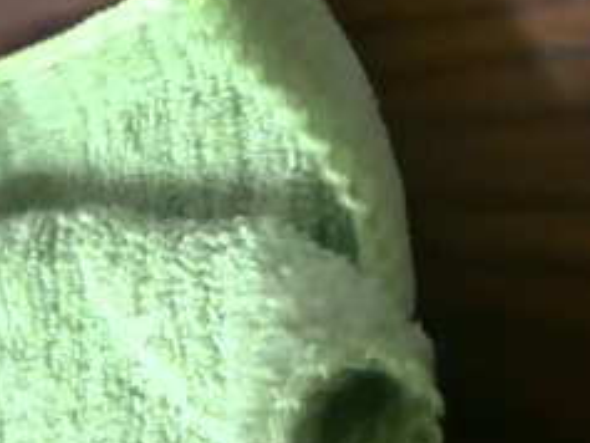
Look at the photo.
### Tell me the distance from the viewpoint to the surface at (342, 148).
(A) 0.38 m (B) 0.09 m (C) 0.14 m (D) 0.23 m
B

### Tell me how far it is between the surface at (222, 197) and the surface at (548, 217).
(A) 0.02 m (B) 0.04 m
B

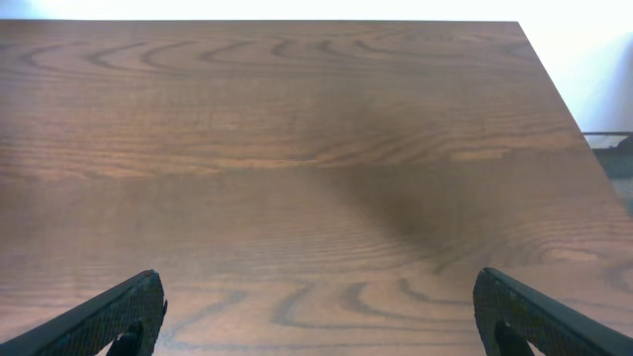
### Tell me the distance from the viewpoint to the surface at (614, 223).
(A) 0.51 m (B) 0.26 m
A

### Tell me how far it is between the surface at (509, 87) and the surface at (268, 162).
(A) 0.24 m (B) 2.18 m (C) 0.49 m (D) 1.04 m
C

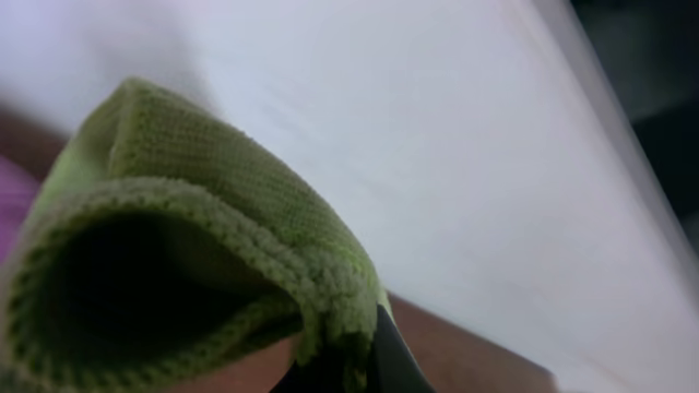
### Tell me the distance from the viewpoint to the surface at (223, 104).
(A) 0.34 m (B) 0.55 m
A

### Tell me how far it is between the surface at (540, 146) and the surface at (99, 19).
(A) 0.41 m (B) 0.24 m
A

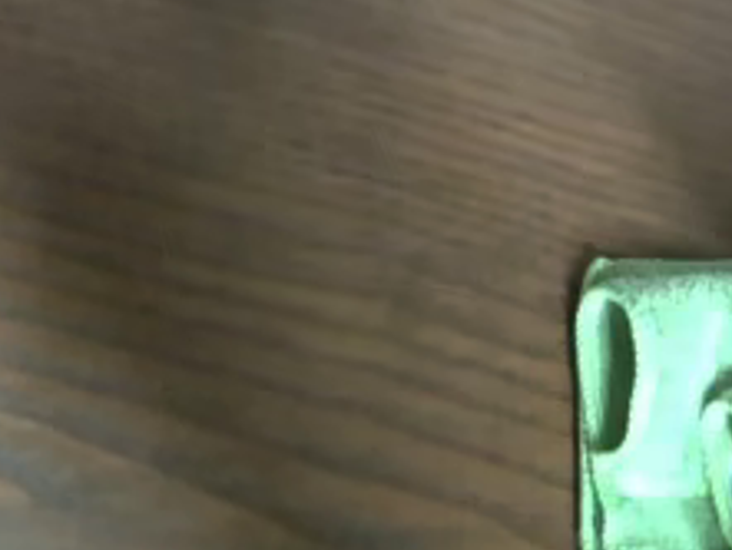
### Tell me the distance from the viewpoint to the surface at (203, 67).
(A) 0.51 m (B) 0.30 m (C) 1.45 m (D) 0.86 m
B

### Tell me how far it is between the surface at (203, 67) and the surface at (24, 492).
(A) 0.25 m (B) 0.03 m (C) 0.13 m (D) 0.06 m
C

